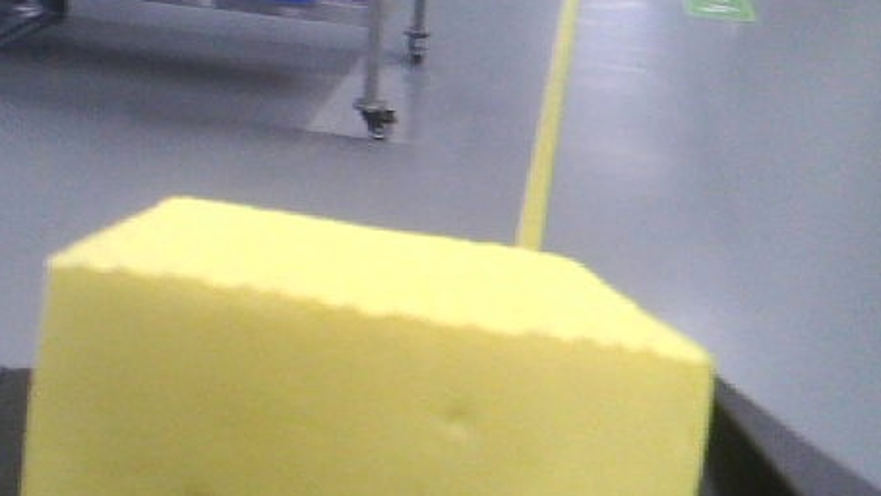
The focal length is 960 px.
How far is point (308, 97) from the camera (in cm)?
298.0
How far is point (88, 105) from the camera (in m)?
2.873
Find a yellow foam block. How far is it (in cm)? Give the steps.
Location: (357, 438)
Endpoints: (26, 430), (707, 430)
Apparent size = 707 - 26 = 681 px
Real size ≈ 5.7 cm
Distance = focal length × real size / apparent size = 960 × 5.7 / 681 = 8.0 cm
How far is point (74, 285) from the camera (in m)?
0.076
